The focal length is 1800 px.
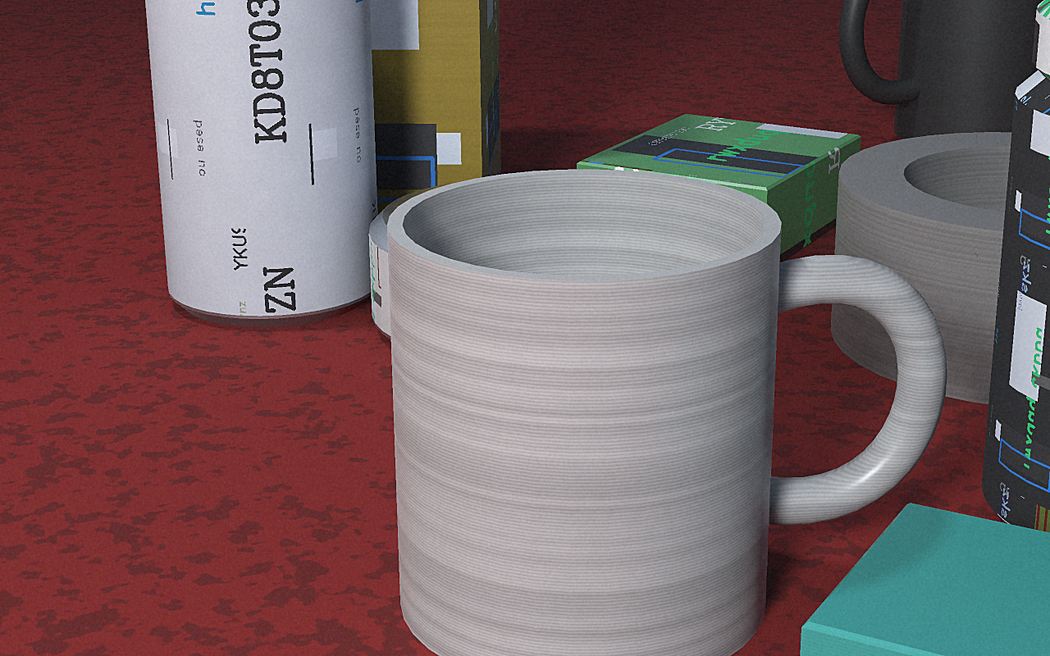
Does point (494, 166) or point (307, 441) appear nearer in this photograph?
point (307, 441)

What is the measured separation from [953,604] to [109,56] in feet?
2.354

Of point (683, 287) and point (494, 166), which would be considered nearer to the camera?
point (683, 287)

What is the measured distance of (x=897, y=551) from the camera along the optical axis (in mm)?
326

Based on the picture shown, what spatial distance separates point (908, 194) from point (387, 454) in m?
0.162

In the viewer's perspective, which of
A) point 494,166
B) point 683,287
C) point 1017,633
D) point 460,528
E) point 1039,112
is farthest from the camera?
point 494,166

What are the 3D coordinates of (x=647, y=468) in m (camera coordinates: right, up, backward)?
(0.022, -0.026, -0.329)

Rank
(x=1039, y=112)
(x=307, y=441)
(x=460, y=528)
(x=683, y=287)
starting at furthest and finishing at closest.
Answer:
(x=307, y=441) > (x=1039, y=112) > (x=460, y=528) > (x=683, y=287)

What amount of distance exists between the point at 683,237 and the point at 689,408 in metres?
0.063

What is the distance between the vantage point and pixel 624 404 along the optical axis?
0.324 meters

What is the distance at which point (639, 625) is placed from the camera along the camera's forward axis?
1.115ft

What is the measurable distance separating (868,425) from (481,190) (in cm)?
14.1

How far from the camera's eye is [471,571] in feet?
1.124

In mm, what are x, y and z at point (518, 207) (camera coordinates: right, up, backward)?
(-1, 26, -385)

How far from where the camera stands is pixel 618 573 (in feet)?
1.101

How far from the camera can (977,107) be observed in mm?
726

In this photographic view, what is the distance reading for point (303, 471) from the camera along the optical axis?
441mm

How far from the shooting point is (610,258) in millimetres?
391

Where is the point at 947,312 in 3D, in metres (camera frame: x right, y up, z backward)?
(0.112, 0.004, -0.475)

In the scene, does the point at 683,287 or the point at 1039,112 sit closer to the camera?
the point at 683,287

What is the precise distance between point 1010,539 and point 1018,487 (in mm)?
63

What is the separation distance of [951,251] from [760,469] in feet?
0.472

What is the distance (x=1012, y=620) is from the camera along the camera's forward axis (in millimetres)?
302
